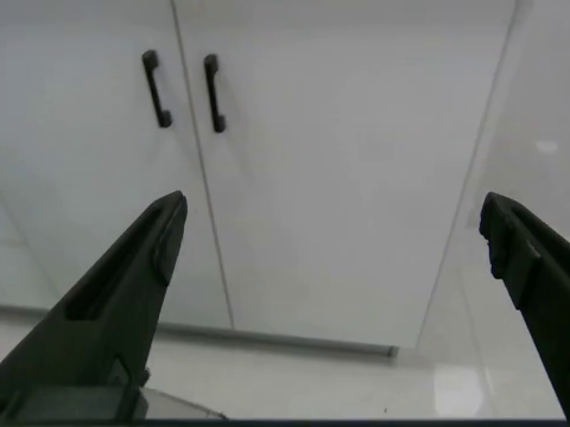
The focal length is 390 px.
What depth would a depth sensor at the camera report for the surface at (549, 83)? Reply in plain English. The surface at (549, 83) lies at roughly 945 millimeters from the camera.
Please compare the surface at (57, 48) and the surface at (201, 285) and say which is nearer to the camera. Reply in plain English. Between the surface at (57, 48) and the surface at (201, 285), the one closer to the camera is the surface at (57, 48).
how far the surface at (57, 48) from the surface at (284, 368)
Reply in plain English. The 3D distance between the surface at (57, 48) and the surface at (284, 368) comes to 728 millimeters.
